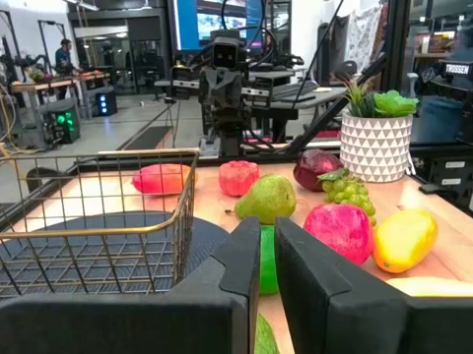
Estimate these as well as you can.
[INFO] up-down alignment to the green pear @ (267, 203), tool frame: down 0.127 m
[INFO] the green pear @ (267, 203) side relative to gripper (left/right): right
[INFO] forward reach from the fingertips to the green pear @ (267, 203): 0.311 m
